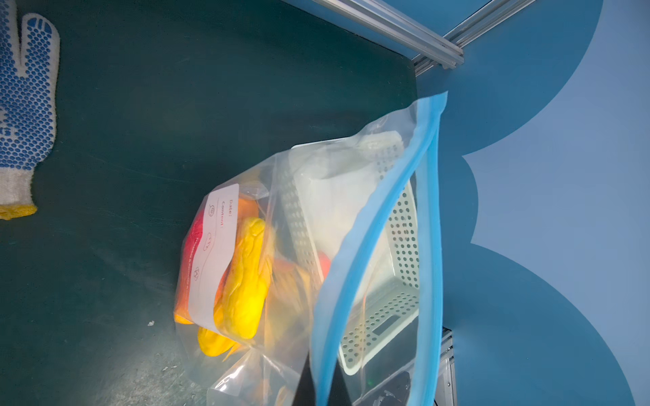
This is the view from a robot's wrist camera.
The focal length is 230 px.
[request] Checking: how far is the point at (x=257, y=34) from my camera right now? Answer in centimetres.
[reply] It's 35.8 centimetres away.
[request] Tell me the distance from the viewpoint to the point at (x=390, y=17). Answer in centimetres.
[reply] The camera is 40.4 centimetres from the point at (x=390, y=17).
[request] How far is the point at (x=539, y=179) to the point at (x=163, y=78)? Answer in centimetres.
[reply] The distance is about 65.9 centimetres.
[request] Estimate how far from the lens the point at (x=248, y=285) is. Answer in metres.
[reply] Depth: 0.247 metres.
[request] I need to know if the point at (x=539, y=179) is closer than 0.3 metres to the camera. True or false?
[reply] false
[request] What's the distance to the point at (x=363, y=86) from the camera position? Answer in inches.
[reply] Its depth is about 19.0 inches.
